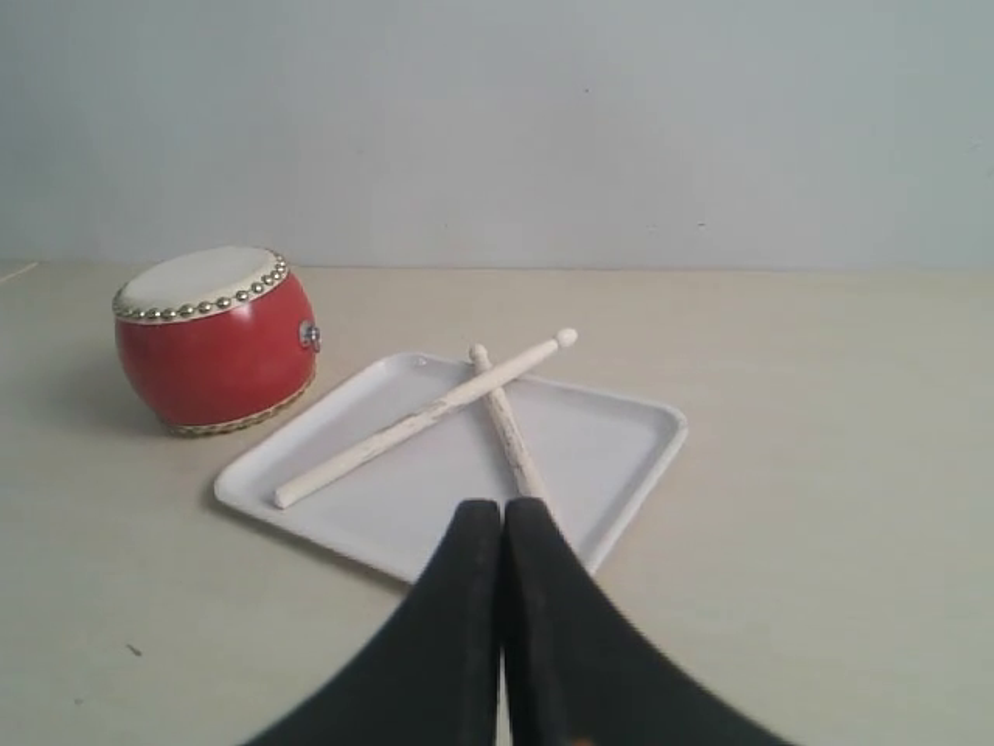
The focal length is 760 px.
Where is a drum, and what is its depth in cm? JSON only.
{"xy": [212, 348], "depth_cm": 53.5}
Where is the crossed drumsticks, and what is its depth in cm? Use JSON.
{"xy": [412, 421], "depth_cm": 51.1}
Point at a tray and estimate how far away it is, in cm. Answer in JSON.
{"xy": [623, 451], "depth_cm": 47.7}
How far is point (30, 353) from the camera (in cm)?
77.0
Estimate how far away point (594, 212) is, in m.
0.707
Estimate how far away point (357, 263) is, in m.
0.844
